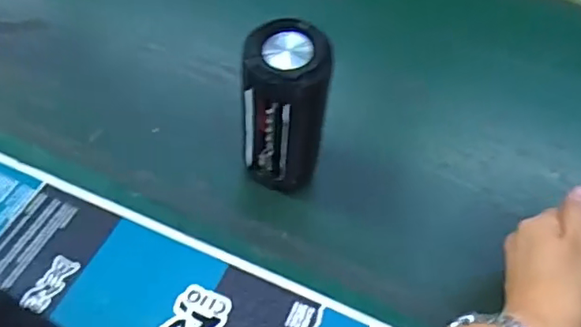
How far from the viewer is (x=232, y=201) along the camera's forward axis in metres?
0.465

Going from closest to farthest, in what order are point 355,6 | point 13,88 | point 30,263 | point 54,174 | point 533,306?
point 533,306, point 30,263, point 54,174, point 13,88, point 355,6

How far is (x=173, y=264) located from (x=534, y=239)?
0.850 ft

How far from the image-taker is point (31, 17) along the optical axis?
22.79 inches

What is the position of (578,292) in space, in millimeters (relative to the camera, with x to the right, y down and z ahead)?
(185, 83, 363)

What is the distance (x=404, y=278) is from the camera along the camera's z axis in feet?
1.439

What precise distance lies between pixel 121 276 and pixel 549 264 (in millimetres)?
297

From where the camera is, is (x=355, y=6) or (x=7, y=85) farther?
(x=355, y=6)

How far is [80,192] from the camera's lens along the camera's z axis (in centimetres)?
44.5

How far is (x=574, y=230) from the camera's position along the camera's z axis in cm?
39.5

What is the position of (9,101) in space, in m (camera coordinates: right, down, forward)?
(-0.249, -0.055, 0.500)

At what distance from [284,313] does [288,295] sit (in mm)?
13

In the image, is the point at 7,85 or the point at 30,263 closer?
the point at 30,263

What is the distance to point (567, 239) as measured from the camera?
0.386 m

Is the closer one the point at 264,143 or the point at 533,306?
the point at 533,306

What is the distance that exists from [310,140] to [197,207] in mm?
105

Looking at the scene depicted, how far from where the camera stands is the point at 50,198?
0.437 meters

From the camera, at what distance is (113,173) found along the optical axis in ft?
1.552

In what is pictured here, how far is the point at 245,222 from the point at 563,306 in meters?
0.234

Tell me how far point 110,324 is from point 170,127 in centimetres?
19.0

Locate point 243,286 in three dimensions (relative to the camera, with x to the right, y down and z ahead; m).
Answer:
(-0.034, 0.089, 0.410)

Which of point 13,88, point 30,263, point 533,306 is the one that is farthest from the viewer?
point 13,88

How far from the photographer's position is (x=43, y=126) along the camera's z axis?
0.490 meters
